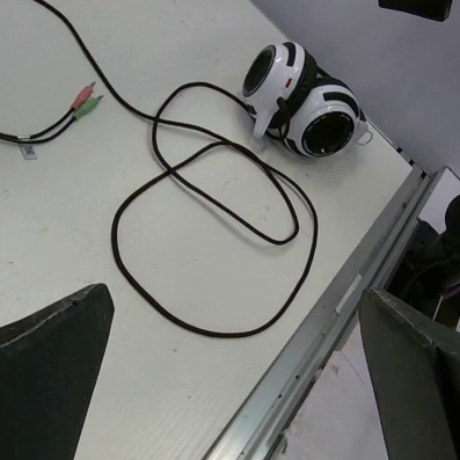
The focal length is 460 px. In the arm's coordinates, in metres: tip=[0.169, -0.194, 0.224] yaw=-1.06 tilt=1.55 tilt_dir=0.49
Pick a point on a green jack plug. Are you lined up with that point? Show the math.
Green jack plug: at (92, 102)
Going straight down, the gripper lands at: (78, 441)
Error right in the image ≈ -0.061 m (measured in the arm's xy plane; from this camera angle, the point appears right of the landing spot)
Error up in the image ≈ 0.302 m
Image right, in the arm's axes = (cos(yaw), sin(yaw)) = (cos(-1.06), sin(-1.06)) = (0.489, -0.872)
Image up, in the arm's axes = (-sin(yaw), cos(yaw)) = (0.872, 0.489)
Move = error right × image right + error up × image up = -0.061 × (0.489, -0.872) + 0.302 × (0.872, 0.489) = (0.234, 0.201) m
Goal = tip + move = (0.169, -0.194) + (0.234, 0.201) = (0.403, 0.007) m
Length of the move = √(0.234² + 0.201²) = 0.308 m
Lined up (within 0.02 m)? 0.308 ≥ 0.02, so no
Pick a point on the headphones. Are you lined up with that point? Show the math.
Headphones: at (316, 114)
Going straight down, the gripper lands at: (78, 441)
Error right in the image ≈ 0.163 m
Error up in the image ≈ 0.351 m
Image right, in the arm's axes = (cos(yaw), sin(yaw)) = (cos(-1.06), sin(-1.06)) = (0.489, -0.872)
Image up, in the arm's axes = (-sin(yaw), cos(yaw)) = (0.872, 0.489)
Move = error right × image right + error up × image up = 0.163 × (0.489, -0.872) + 0.351 × (0.872, 0.489) = (0.386, 0.030) m
Goal = tip + move = (0.169, -0.194) + (0.386, 0.030) = (0.555, -0.164) m
Length of the move = √(0.386² + 0.030²) = 0.387 m
Lined up (within 0.02 m)? 0.387 ≥ 0.02, so no
